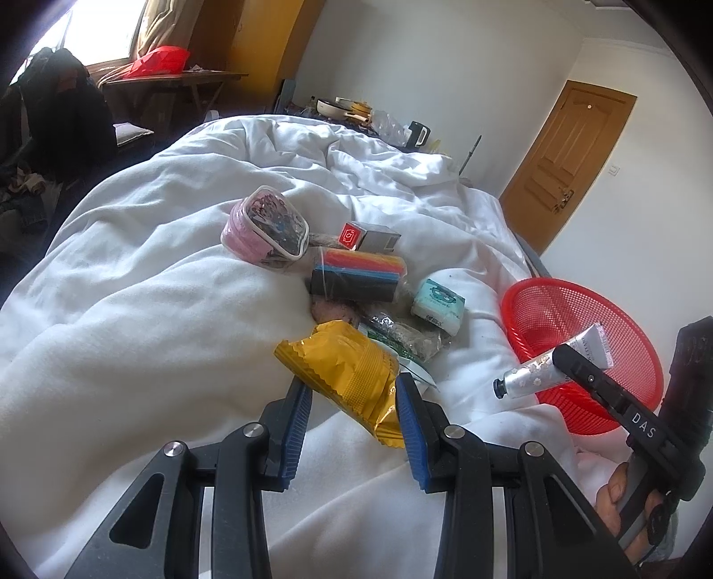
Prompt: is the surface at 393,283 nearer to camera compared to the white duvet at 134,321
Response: No

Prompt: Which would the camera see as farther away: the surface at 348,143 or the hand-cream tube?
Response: The surface at 348,143

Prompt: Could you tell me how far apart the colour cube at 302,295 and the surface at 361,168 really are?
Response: I can't spot any colour cube.

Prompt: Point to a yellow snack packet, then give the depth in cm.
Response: 352,370, 11 cm

